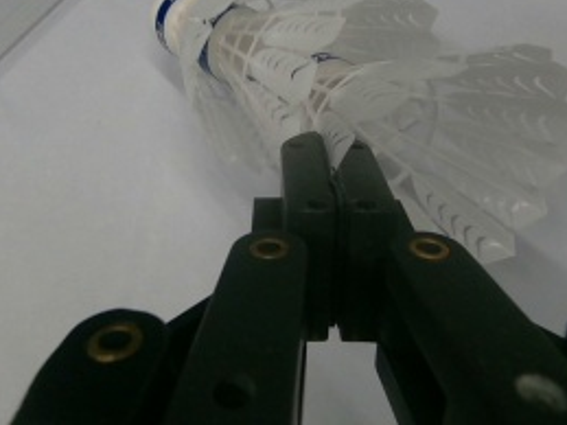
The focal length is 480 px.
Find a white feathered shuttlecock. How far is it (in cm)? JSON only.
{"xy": [309, 51], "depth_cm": 12.1}
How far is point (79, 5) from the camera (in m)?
0.217
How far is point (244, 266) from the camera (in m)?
0.069
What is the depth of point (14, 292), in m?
0.171
